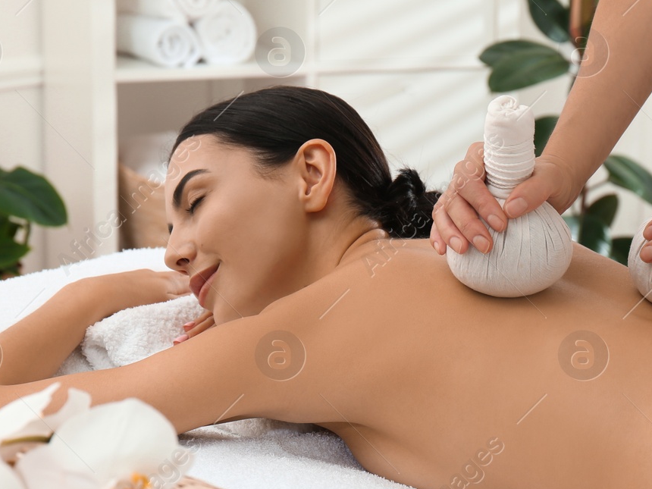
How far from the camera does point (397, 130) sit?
2753 mm

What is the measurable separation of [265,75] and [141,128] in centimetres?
53

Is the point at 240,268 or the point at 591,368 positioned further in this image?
the point at 240,268

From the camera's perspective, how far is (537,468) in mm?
1072

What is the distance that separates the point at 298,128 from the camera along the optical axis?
52.4 inches

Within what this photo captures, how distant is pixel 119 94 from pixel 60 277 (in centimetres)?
148

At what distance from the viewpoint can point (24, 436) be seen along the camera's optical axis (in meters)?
0.69

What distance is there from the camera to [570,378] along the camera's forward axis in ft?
3.51

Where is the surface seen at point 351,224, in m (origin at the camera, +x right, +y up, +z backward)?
(0.03, 0.02, -1.34)

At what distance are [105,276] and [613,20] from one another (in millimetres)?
696

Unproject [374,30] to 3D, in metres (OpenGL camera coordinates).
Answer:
(0.12, 0.52, -2.66)

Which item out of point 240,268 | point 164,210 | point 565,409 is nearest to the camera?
point 565,409

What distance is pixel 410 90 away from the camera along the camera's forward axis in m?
2.73

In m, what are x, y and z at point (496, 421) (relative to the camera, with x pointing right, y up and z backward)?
(0.17, -0.18, -1.09)

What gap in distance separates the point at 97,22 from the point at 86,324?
3.98ft

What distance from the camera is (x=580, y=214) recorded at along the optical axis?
251 cm

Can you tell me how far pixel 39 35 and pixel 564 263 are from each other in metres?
1.95

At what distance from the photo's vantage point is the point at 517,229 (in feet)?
3.46

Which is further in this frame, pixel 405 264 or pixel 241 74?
pixel 241 74

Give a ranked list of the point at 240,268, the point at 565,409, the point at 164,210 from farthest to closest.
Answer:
the point at 164,210, the point at 240,268, the point at 565,409

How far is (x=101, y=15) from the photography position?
242 cm

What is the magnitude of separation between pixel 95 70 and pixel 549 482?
1.66 m
